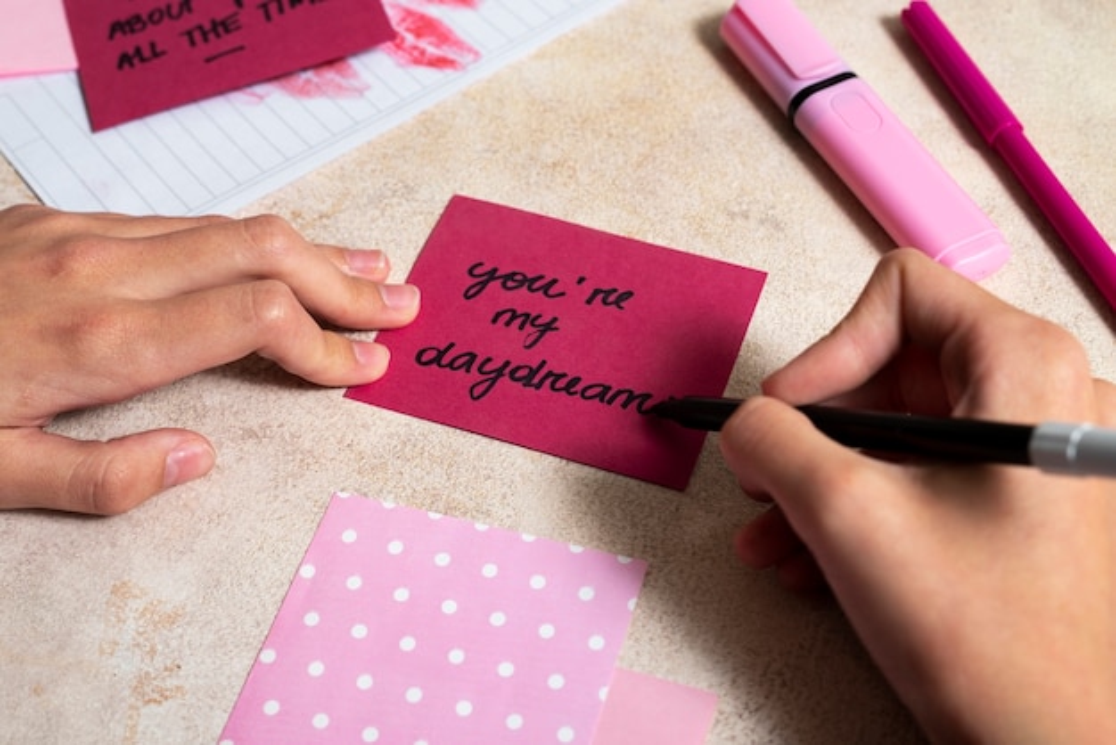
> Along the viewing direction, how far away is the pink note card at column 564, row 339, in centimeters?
40.5
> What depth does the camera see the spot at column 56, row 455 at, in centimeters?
37.6
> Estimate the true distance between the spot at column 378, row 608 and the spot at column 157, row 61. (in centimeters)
17.8
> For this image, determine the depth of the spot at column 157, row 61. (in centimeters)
45.4
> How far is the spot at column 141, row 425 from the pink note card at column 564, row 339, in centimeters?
10.5
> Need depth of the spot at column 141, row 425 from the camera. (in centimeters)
39.6
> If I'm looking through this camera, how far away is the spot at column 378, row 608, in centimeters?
37.0
